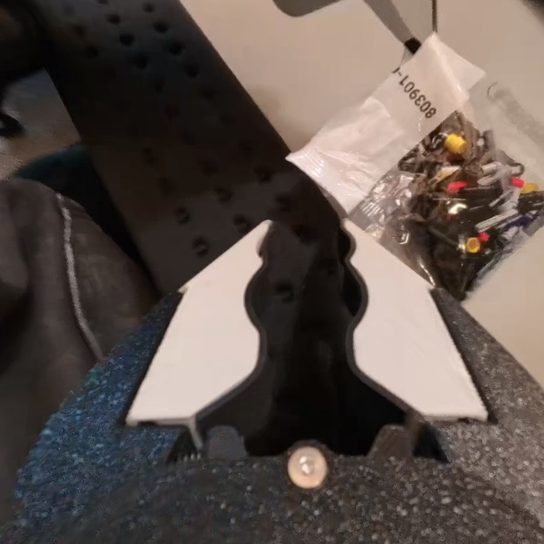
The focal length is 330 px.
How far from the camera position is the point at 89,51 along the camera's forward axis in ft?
0.709

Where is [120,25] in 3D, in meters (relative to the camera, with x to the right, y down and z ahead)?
(-0.096, -0.161, 0.221)

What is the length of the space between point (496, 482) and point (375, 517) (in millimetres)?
22

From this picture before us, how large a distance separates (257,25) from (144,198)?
16.7cm

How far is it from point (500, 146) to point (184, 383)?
0.741 ft

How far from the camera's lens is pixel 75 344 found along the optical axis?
19.0 cm

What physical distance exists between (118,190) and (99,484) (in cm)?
15.8

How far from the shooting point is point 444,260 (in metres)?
0.142

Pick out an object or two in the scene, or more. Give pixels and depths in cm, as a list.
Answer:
- black perforated panel (157, 103): 19.8 cm
- bag (467, 204): 13.7 cm
- strip (429, 77): 13.0 cm

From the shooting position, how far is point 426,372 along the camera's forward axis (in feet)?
0.223

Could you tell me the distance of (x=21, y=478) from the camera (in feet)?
0.528

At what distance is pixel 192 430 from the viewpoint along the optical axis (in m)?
0.066

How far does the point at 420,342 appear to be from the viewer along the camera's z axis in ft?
0.244

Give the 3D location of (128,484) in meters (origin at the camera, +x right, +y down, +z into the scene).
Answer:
(-0.021, 0.032, 0.054)

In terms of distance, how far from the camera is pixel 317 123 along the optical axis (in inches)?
8.24
